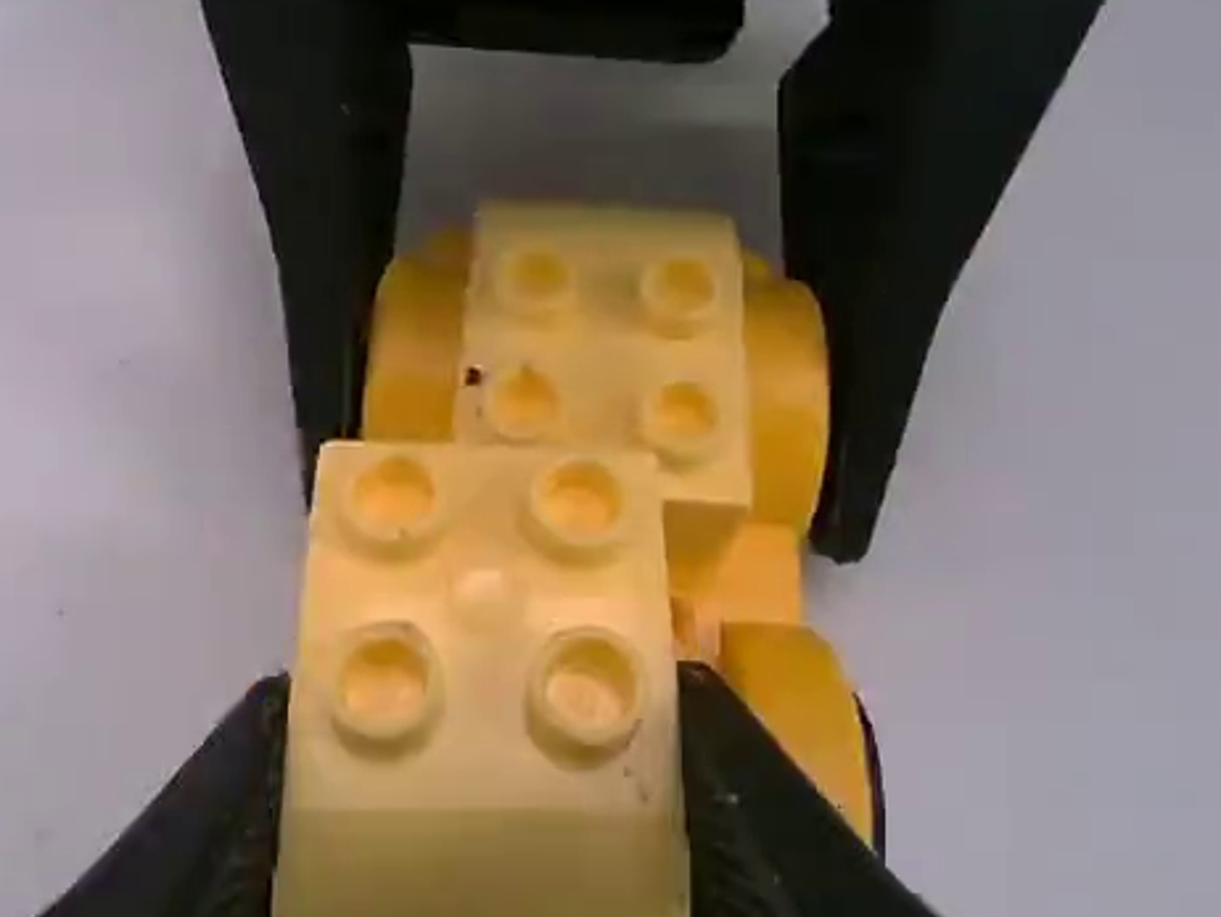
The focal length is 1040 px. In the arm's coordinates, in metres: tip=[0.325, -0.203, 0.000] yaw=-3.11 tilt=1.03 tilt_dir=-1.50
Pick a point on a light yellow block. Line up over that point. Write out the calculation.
Light yellow block: at (484, 738)
Spot straight below the gripper: (485, 728)
Offset right in the image ~ 0.001 m
Offset up in the image ~ -0.004 m
Image right, in the arm's axes = (cos(yaw), sin(yaw)) = (cos(-3.11), sin(-3.11)) = (-1.000, -0.032)
Image up, in the arm's axes = (-sin(yaw), cos(yaw)) = (0.032, -1.000)
Move = offset right * image right + offset up * image up = 0.001 * (-1.000, -0.032) + (-0.004) * (0.032, -1.000) = (-0.001, 0.004) m
Goal = tip + move = (0.325, -0.203) + (-0.001, 0.004) = (0.324, -0.199) m
Length of the move = sqrt((-0.001)**2 + 0.004**2) = 0.004 m
Lined up already (within 0.02 m)? 0.004 < 0.02, so yes
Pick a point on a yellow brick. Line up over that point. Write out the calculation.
Yellow brick: at (601, 310)
Spot straight below the gripper: (485, 728)
Offset right in the image ~ 0.013 m
Offset up in the image ~ 0.045 m
Image right, in the arm's axes = (cos(yaw), sin(yaw)) = (cos(-3.11), sin(-3.11)) = (-1.000, -0.032)
Image up, in the arm's axes = (-sin(yaw), cos(yaw)) = (0.032, -1.000)
Move = offset right * image right + offset up * image up = 0.013 * (-1.000, -0.032) + 0.045 * (0.032, -1.000) = (-0.012, -0.045) m
Goal = tip + move = (0.325, -0.203) + (-0.012, -0.045) = (0.313, -0.248) m
Length of the move = sqrt((-0.012)**2 + (-0.045)**2) = 0.047 m
Lined up already (within 0.02 m)? 0.047 >= 0.02, so no
